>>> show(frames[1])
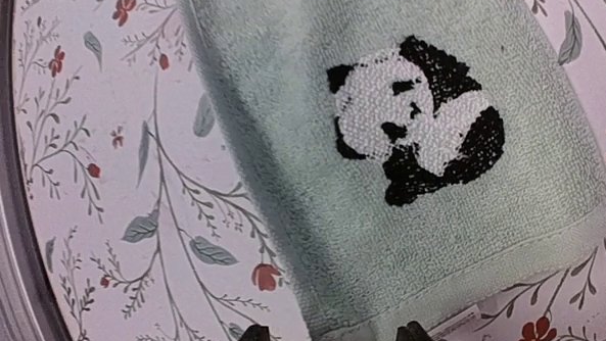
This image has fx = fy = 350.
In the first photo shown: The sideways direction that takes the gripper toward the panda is right.
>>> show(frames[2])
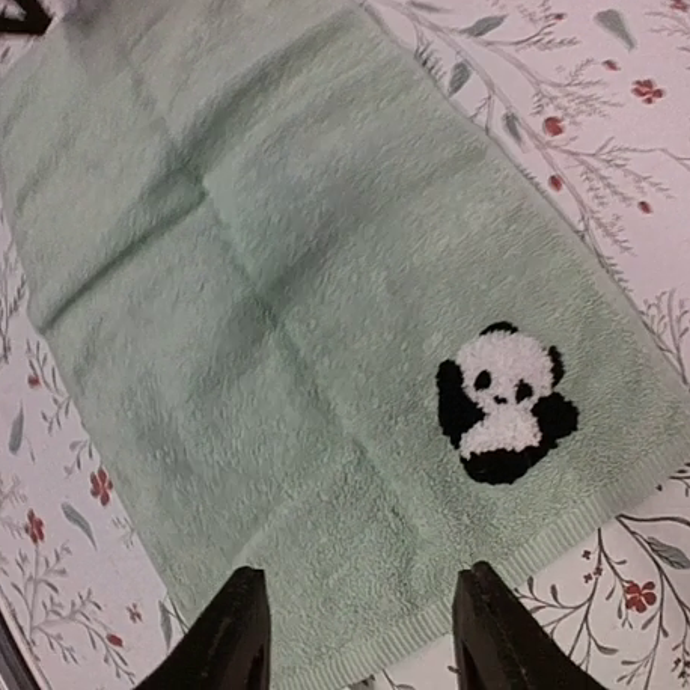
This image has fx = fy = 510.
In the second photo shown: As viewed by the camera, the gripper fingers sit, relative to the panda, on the left.
